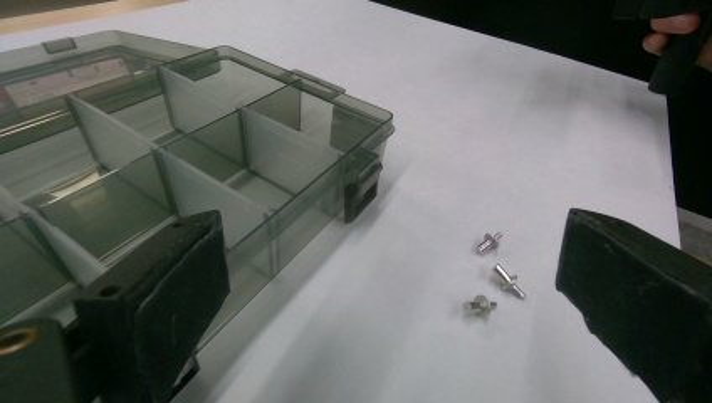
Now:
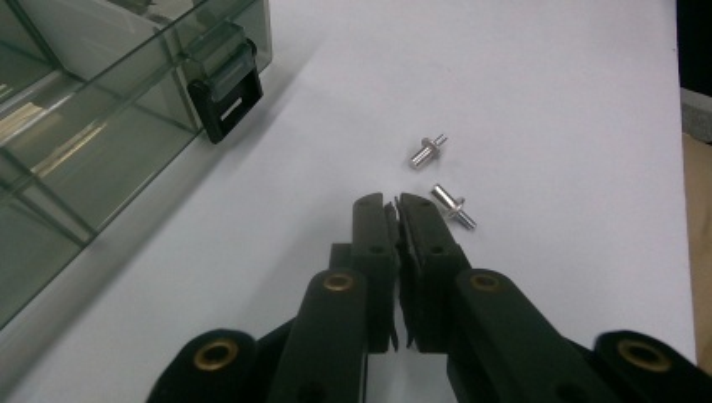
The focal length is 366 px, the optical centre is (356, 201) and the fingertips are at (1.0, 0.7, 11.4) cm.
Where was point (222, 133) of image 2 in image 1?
[353, 217]
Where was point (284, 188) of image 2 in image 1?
[392, 258]
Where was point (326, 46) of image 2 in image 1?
[413, 165]
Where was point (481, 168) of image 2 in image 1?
[526, 258]
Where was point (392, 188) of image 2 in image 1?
[464, 265]
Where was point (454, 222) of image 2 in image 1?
[508, 292]
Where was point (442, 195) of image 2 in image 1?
[501, 272]
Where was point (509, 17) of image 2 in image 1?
[542, 155]
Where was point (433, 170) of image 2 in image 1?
[493, 256]
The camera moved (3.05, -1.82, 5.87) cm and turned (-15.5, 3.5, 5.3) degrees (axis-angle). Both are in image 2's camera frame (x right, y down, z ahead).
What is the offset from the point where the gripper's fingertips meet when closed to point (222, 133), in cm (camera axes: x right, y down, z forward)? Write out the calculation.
Match in image 1: (353, 217)
Lens distortion: small
Without the rotation = (353, 217) rotated by (15.5, -3.5, -5.3) degrees = (327, 118)
Disparity in x = 327 - 222 = 105 px
Pixels from centre = 327 - 356 = -29 px
Depth = (focal length × move right - pixels from centre × move ahead) / disparity = (366 × 3.05 - (-29) × 5.87) / 105 = (1116.3 - (-170.23)) / 105 = 1286.53 / 105 = 12.3 cm
Right of the camera = (x - centre x) × depth / focal length = (222 - 356) × 12.3 / 366 = -4.5 cm
Down from the camera = (y - centre y) × depth / focal length = (133 - 201) × 12.3 / 366 = -2.3 cm
From the fingertips = (right, down, depth) - fingertips = (-4.5, -2.3, 12.3) - (1.0, 0.7, 11.4) = (-5.5, -3.0, 0.9) cm
Would the fingertips close on that exact spot? no
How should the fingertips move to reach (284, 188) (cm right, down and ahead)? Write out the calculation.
Match in image 1: (392, 258)
Lens distortion: small
Without the rotation = (392, 258) rotated by (15.5, -3.5, -5.3) degrees = (370, 156)
Disparity in x = 370 - 284 = 86 px
Pixels from centre = 370 - 356 = 14 px
Depth = (focal length × move right - pixels from centre × move ahead) / disparity = (366 × 3.05 - 14 × 5.87) / 86 = (1116.3 - 82.18) / 86 = 1034.12 / 86 = 12.0 cm
Right of the camera = (x - centre x) × depth / focal length = (284 - 356) × 12.0 / 366 = -2.4 cm
Down from the camera = (y - centre y) × depth / focal length = (188 - 201) × 12.0 / 366 = -0.4 cm
From the fingertips = (right, down, depth) - fingertips = (-2.4, -0.4, 12.0) - (1.0, 0.7, 11.4) = (-3.4, -1.1, 0.6) cm
Would the fingertips close on that exact spot? maybe
